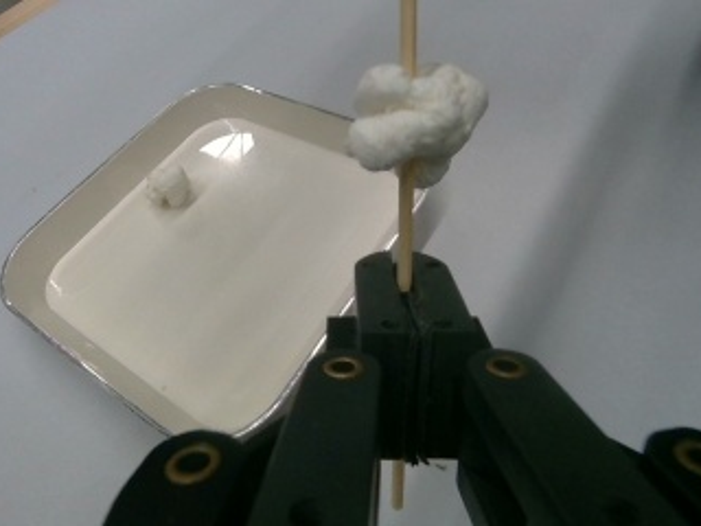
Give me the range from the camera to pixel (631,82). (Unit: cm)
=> 23.3 centimetres.
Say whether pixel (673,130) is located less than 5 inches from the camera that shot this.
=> No.
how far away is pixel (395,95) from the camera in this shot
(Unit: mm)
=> 90 millimetres.
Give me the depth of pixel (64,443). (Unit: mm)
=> 176 millimetres.
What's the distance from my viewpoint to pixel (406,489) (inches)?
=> 5.9 inches.
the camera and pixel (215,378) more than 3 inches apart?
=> Yes.
